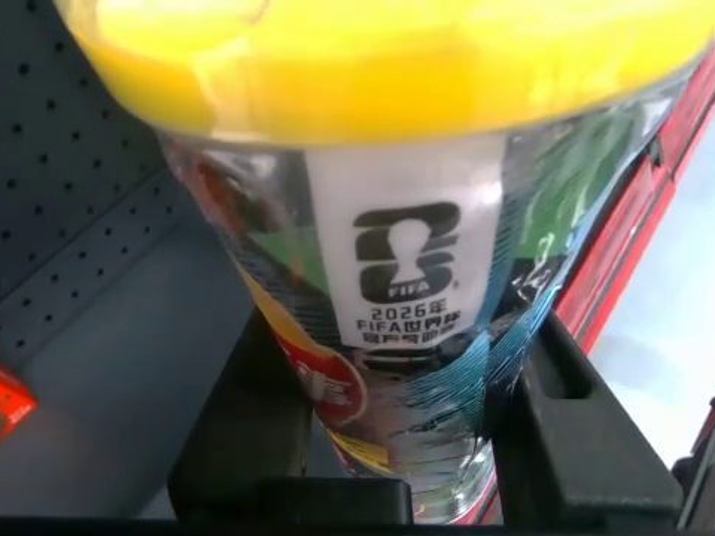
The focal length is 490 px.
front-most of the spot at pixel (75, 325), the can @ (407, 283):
The can @ (407, 283).
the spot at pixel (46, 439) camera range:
0.308 metres.
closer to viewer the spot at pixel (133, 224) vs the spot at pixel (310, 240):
The spot at pixel (310, 240).
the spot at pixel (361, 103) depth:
0.036 metres.
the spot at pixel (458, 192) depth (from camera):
0.041 metres.
